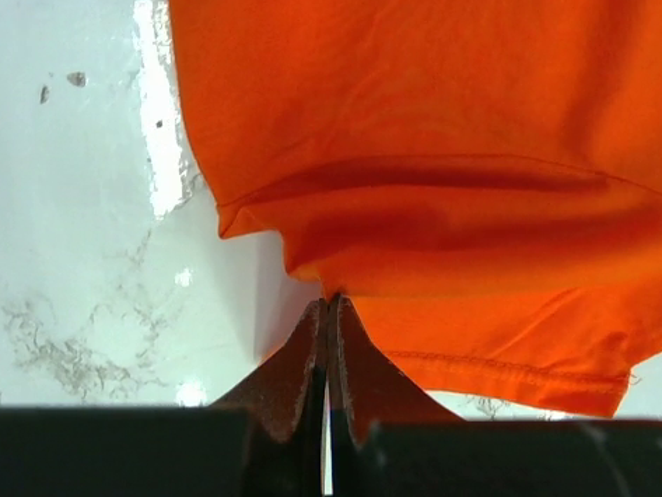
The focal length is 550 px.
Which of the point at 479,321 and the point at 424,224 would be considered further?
the point at 479,321

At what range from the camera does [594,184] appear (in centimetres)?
19.4

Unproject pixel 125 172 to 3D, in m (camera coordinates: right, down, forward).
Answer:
(-0.069, -0.025, 0.183)

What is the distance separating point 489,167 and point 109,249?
0.445 feet

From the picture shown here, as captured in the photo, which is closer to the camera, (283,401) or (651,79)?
(283,401)

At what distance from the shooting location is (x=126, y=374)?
21.5cm

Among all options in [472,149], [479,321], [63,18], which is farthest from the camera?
[479,321]

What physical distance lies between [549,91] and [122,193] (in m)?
0.15

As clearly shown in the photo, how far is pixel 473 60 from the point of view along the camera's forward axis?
0.17m

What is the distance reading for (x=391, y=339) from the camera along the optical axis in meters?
0.21

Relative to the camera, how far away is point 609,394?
0.23 metres

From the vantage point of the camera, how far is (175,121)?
0.18m

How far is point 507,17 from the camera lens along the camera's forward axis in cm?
17.0

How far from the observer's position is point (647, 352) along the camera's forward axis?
0.724 feet

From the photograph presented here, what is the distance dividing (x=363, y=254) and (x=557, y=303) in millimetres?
83

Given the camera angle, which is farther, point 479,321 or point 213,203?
point 479,321

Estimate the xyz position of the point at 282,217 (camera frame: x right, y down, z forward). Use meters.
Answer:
(-0.016, -0.010, 0.183)

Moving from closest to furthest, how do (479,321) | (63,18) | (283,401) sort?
(283,401) → (63,18) → (479,321)

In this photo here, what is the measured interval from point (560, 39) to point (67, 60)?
0.509 ft

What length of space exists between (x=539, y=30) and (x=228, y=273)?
13.4cm

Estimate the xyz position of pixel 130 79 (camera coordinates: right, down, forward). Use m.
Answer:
(-0.063, -0.053, 0.171)

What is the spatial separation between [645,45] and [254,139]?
13.1 cm

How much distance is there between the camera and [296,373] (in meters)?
0.09
